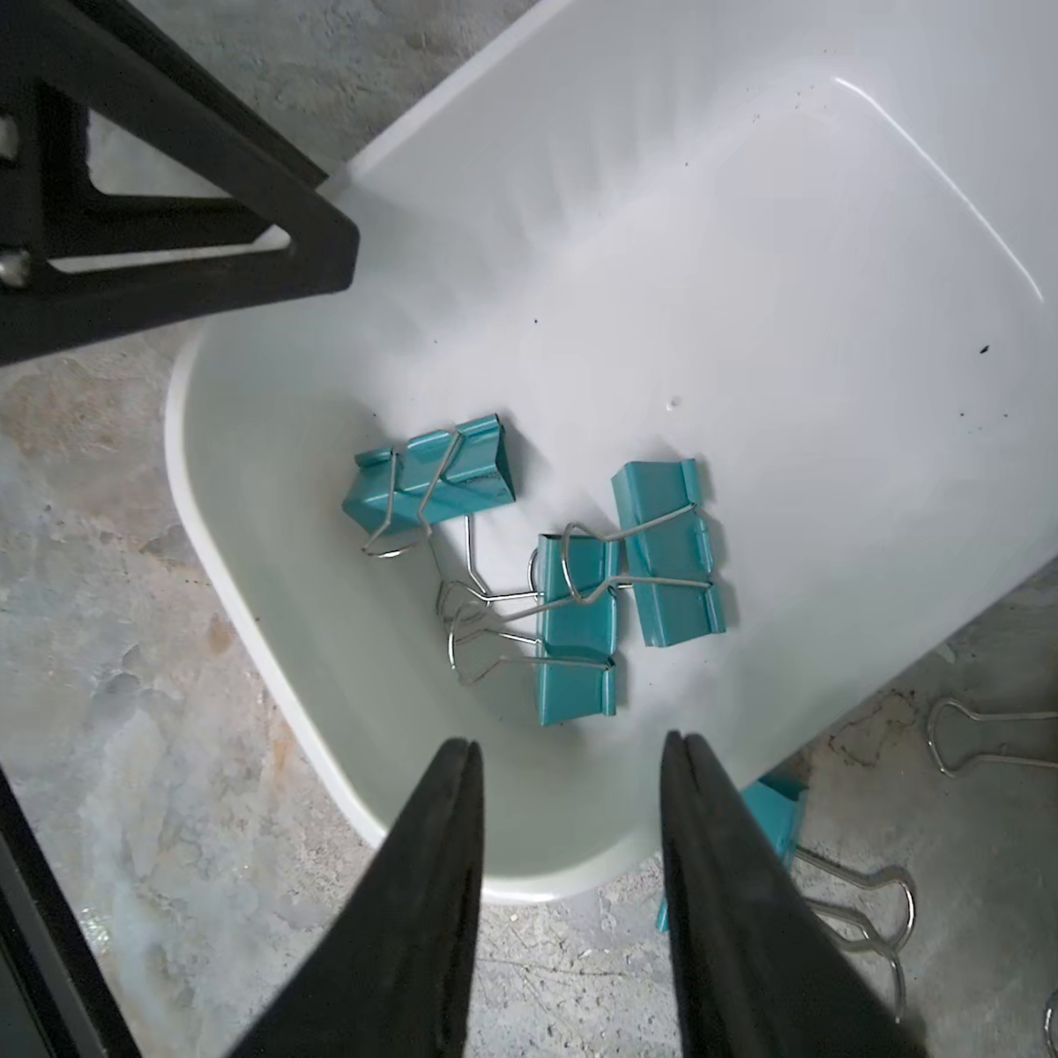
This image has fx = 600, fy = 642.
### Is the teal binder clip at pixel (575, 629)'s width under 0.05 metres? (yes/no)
yes

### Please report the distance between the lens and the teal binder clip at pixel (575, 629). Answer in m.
0.18

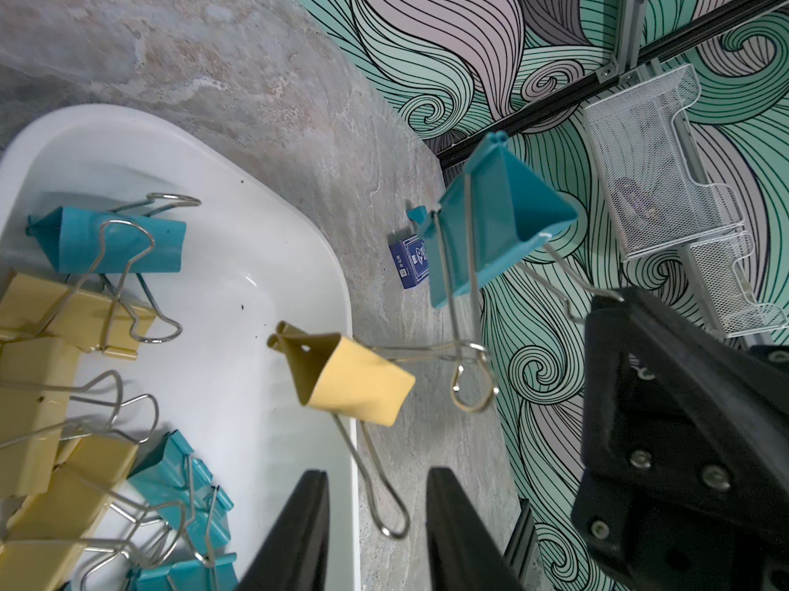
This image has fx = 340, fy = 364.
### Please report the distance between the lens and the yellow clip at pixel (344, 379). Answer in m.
0.09

